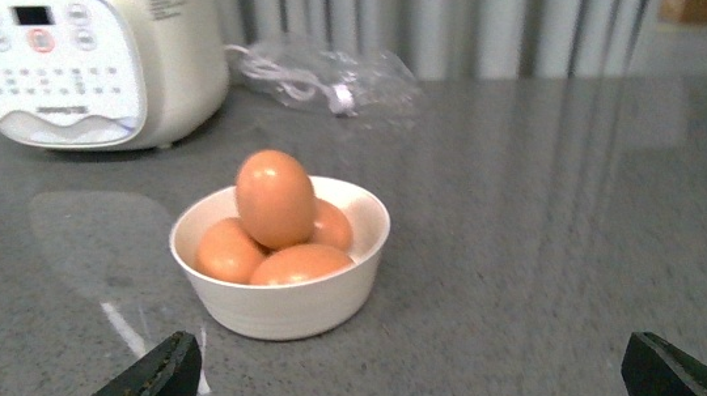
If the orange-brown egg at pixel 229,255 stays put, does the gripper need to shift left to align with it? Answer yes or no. Yes
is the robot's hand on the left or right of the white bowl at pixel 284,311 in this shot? right
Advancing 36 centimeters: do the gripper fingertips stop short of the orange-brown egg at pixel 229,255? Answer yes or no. No
